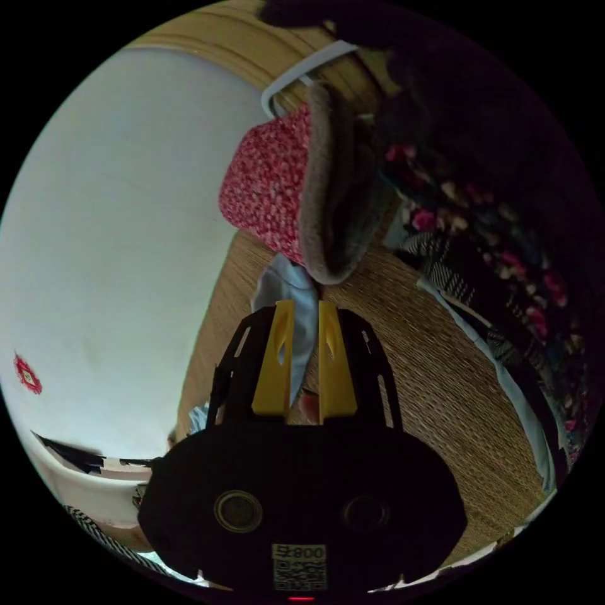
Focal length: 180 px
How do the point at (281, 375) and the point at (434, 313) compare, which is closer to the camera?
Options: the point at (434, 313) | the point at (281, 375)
the point at (281, 375)

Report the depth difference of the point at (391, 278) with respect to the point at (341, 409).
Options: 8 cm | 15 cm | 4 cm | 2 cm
15 cm

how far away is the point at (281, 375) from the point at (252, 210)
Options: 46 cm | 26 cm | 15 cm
26 cm

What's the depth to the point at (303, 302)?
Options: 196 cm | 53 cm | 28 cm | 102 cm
28 cm

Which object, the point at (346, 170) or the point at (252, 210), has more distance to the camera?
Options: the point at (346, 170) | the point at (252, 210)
the point at (252, 210)

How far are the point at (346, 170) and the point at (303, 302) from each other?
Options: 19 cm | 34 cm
19 cm

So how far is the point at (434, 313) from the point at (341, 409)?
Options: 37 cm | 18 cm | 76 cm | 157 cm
18 cm

